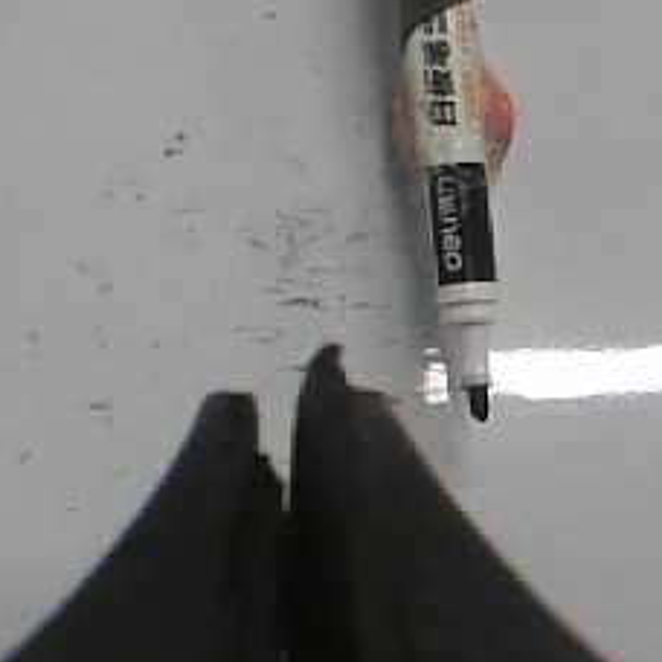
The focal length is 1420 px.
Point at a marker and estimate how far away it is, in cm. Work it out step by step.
Position in the image: (451, 100)
Endpoints: (396, 133), (512, 125)
Size in pixels = √((512 - 396)² + (133 - 125)²) = 116 px
Actual size ≈ 2.8 cm
Depth = focal length × actual size / size in pixels = 1420 × 2.8 / 116 = 34.3 cm
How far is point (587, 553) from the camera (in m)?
0.332
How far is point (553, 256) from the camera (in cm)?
34.6
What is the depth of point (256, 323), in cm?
34.5
